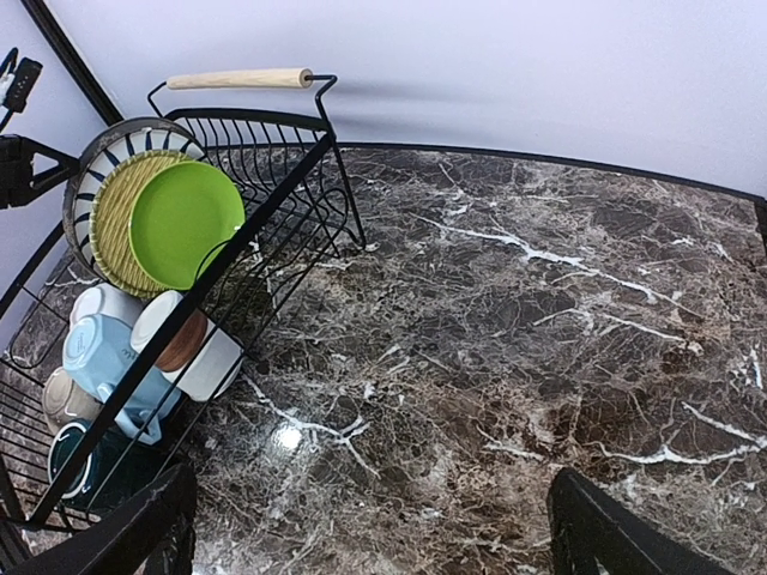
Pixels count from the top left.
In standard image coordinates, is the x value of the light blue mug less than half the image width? Yes.
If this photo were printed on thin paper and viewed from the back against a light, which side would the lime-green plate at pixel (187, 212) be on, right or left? Right.
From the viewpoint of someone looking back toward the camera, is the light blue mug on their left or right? Right.
